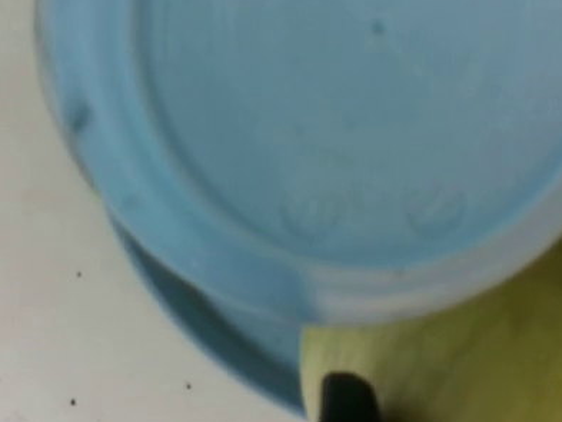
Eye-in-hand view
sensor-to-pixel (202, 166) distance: 8.2 centimeters.
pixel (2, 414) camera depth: 24.1 centimeters.
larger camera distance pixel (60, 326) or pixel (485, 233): Pixel (60, 326).
